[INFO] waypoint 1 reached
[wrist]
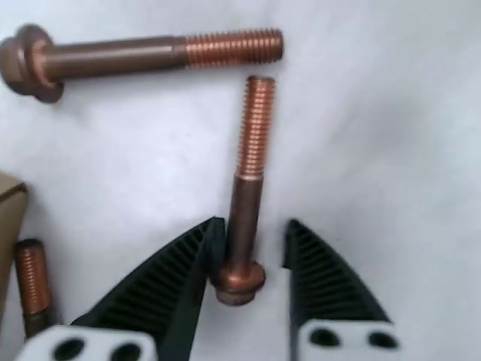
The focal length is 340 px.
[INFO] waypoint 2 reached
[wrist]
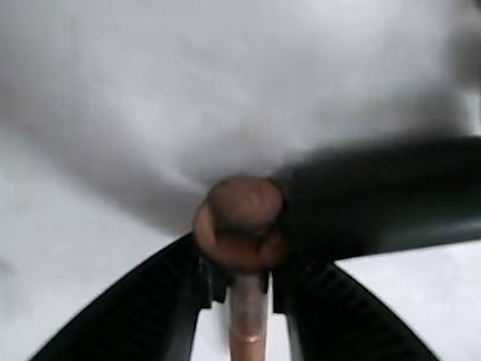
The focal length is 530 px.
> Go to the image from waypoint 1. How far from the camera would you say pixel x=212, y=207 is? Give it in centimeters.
14.1
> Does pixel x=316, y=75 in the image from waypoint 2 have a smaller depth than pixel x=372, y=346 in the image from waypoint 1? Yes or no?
no
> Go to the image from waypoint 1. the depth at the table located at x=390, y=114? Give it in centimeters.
12.5
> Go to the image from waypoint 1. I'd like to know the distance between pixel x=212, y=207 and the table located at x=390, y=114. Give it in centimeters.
7.8
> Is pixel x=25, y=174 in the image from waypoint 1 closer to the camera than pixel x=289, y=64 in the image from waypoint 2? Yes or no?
no
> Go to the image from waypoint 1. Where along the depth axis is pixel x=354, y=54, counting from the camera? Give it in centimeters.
11.9
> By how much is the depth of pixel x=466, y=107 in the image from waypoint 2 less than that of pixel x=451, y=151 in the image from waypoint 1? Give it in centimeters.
2.6
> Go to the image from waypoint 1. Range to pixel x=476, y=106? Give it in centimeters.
12.3
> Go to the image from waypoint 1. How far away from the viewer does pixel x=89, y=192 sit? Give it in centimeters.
14.0
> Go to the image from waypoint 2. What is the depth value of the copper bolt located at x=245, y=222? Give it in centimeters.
11.8
